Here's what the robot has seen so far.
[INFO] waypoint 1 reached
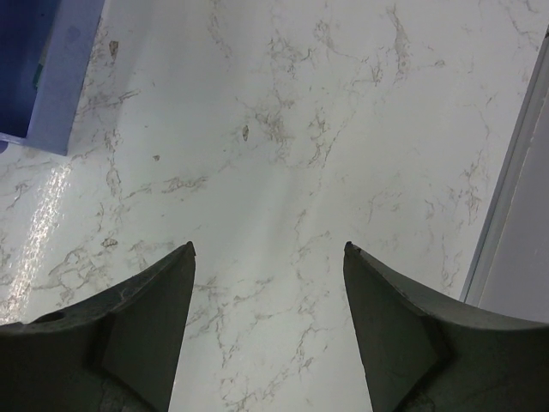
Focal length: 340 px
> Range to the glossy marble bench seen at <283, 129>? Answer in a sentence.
The z-distance from the camera to the glossy marble bench seen at <283, 129> is 31.2cm.
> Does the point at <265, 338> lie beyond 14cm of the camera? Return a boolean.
True
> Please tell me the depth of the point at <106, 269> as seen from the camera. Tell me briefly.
The point at <106, 269> sits 28.3cm from the camera.
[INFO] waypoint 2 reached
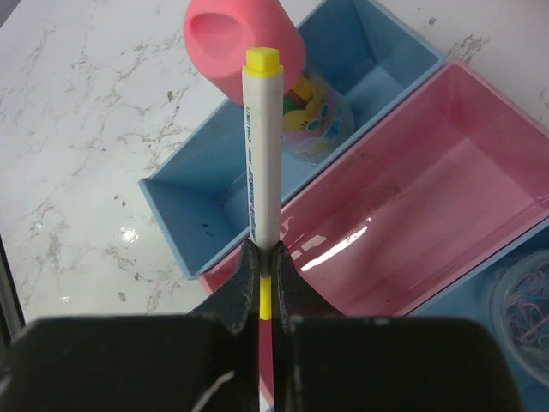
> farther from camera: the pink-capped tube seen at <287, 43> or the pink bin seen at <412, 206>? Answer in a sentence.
In this photo, of the pink-capped tube seen at <287, 43> and the pink bin seen at <412, 206>, the more distant one is the pink bin.
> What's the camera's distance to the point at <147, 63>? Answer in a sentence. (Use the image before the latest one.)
From where the picture was taken, the point at <147, 63> is about 28.3cm away.
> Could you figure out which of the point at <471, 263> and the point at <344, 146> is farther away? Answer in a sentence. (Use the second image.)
In terms of distance to the camera, between the point at <471, 263> and the point at <344, 146> the larger belongs to the point at <344, 146>.
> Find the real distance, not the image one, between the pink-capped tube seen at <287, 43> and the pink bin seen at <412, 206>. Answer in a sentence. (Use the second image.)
The pink-capped tube seen at <287, 43> and the pink bin seen at <412, 206> are 13.3cm apart.
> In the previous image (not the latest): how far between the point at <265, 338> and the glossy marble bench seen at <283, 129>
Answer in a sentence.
The direct distance between the point at <265, 338> and the glossy marble bench seen at <283, 129> works out to 19.7cm.
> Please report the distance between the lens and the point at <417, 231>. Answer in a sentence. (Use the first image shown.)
Relative to the camera, the point at <417, 231> sits at a depth of 34.7cm.
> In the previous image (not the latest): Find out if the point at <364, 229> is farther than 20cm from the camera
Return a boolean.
True
